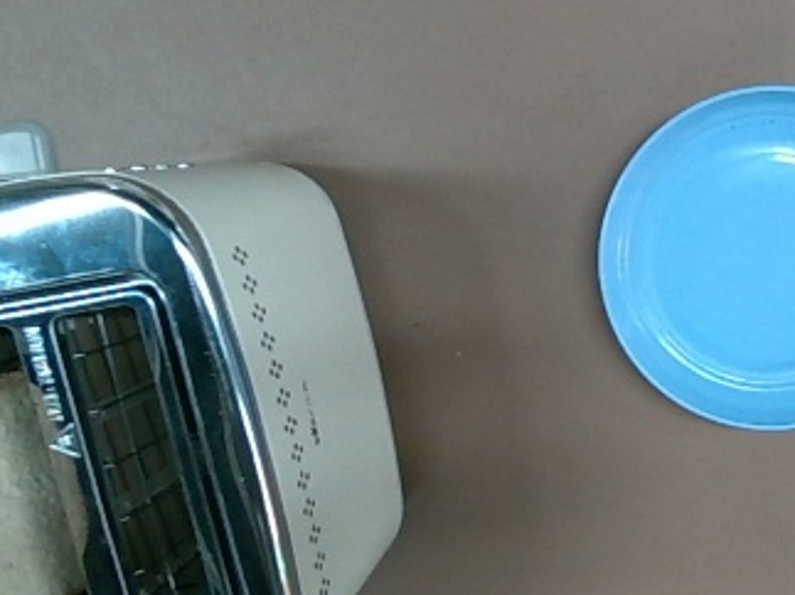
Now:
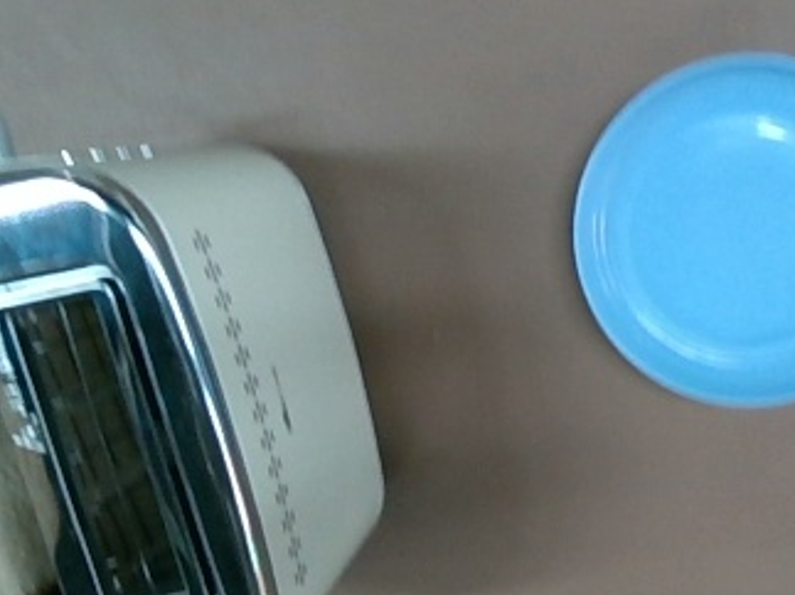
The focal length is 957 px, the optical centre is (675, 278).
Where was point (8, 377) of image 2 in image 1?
[47, 384]
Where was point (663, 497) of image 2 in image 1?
[679, 520]
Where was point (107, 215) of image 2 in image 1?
[151, 226]
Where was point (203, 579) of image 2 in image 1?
[230, 590]
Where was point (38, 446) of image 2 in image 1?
[73, 452]
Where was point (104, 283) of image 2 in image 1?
[146, 293]
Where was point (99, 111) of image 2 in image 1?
[135, 126]
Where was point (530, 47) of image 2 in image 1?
[560, 73]
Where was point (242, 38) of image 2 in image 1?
[278, 57]
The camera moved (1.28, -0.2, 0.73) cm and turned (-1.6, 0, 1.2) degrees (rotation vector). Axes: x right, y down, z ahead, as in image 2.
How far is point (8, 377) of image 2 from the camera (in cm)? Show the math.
In image 1: (47, 384)
Lens distortion: too large to triangulate
Estimated depth ~ 38.6 cm
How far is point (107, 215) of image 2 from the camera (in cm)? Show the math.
In image 1: (151, 226)
Lens distortion: small
Corrected for the turn = (151, 226) rotated by (1.6, 0, -1.2) degrees = (149, 210)
Disparity in x = 149 - 107 = 42 px
Pixels from centre = 149 - 675 = -526 px
Depth = (focal length * move right - pixels from centre * move ahead) / disparity = (957 * 1.28 - (-526) * 0.73) / 42 = (1224.96 - (-383.98)) / 42 = 1608.94 / 42 = 38.3 cm
